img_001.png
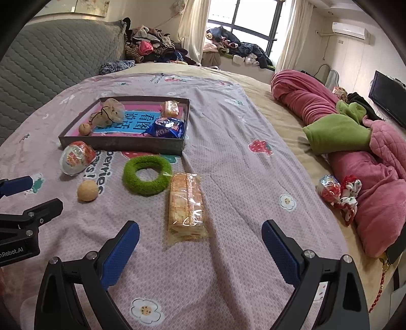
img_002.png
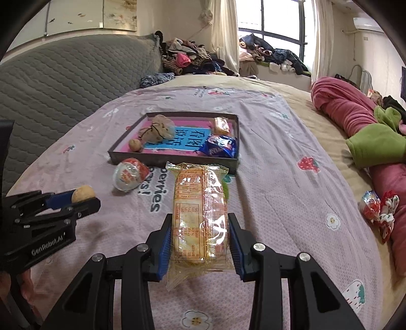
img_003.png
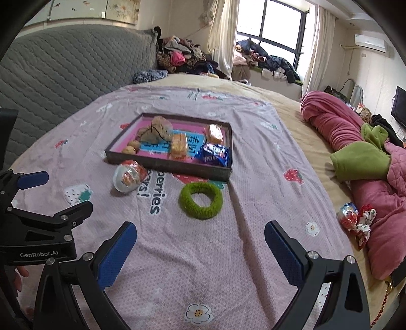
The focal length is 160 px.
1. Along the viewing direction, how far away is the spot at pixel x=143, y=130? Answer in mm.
400 mm
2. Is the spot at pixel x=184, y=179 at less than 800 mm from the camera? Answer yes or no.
Yes
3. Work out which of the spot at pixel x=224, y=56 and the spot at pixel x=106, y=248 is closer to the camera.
The spot at pixel x=106, y=248
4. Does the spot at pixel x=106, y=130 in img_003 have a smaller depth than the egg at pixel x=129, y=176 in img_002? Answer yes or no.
No
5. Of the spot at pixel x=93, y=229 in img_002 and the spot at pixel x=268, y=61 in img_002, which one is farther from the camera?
The spot at pixel x=268, y=61 in img_002
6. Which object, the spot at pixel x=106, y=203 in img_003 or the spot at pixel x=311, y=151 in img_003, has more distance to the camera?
The spot at pixel x=311, y=151 in img_003
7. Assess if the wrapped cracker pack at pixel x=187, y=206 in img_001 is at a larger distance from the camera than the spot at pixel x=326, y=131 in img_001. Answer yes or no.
No
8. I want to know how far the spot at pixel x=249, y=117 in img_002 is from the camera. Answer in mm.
474 mm
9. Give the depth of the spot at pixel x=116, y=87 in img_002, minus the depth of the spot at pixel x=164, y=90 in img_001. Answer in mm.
325 mm
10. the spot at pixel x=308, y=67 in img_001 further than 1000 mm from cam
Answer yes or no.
Yes
